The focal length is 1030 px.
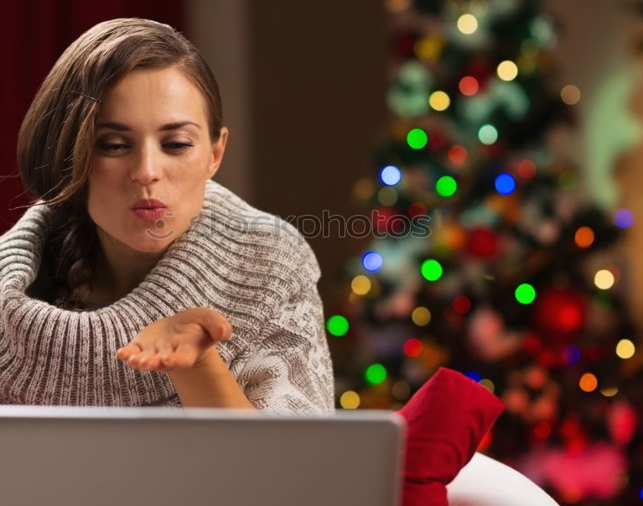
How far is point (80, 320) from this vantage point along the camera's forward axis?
4.92 feet

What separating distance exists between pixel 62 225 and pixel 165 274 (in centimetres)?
24

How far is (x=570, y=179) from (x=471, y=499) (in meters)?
1.88

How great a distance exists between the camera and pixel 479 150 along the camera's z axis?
3.10 meters

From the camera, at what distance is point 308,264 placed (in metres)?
1.67

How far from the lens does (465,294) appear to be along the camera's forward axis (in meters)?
3.09

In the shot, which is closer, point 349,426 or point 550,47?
point 349,426

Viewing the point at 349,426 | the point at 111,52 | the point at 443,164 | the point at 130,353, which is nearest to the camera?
the point at 349,426

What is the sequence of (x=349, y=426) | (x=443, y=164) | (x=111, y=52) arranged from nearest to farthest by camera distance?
(x=349, y=426)
(x=111, y=52)
(x=443, y=164)

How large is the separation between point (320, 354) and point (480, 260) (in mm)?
1590

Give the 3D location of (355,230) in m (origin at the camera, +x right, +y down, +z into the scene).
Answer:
(0.12, -0.08, 3.60)

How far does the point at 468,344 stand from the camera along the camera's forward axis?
121 inches

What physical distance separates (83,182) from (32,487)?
67 cm

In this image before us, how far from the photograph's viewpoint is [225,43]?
348 centimetres

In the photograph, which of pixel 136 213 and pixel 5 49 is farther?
pixel 5 49

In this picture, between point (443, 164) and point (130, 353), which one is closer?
point (130, 353)

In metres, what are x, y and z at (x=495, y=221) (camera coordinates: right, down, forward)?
(0.52, -0.09, 3.09)

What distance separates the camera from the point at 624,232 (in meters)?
3.13

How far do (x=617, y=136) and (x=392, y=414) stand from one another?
2.99 metres

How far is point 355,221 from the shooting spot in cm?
353

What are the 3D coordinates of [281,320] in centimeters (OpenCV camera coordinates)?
(-6, 10, 157)

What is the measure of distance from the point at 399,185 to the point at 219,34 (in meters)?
0.87

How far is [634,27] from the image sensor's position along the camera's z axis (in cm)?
363
